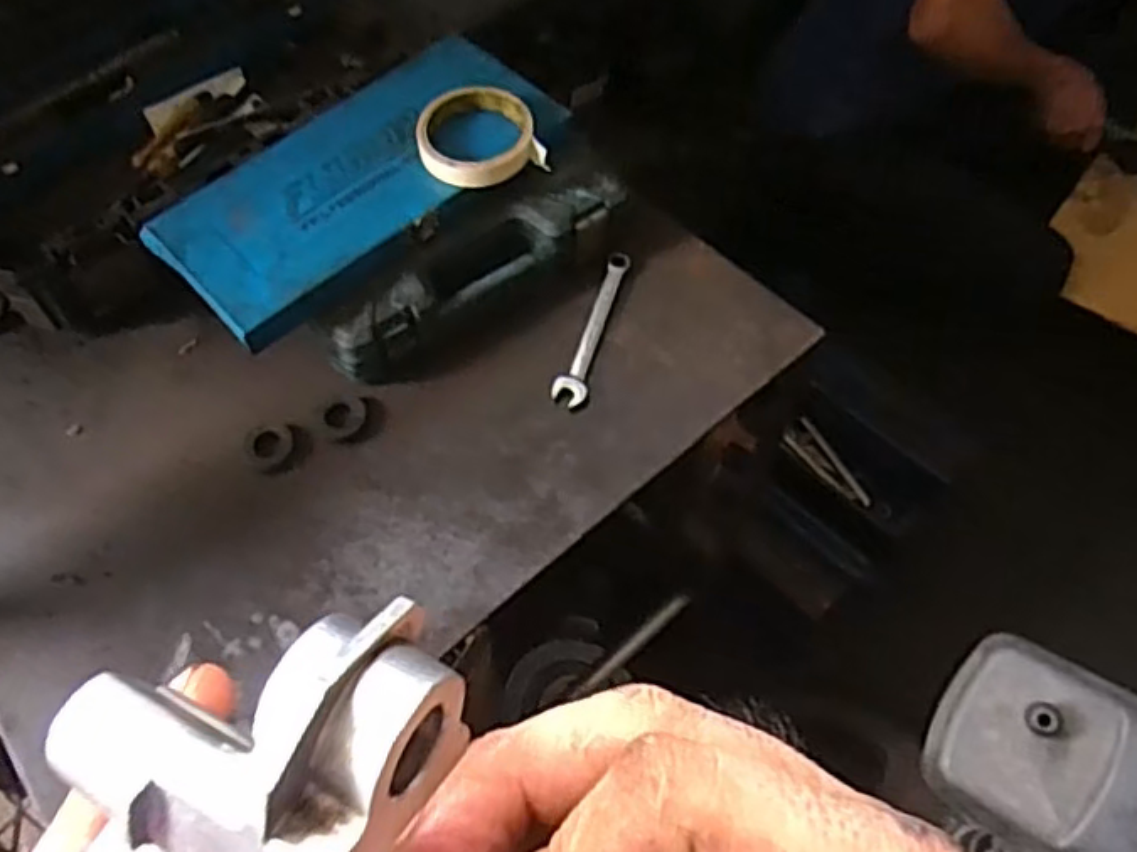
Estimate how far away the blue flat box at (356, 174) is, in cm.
72.9
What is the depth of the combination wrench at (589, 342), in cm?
72.6
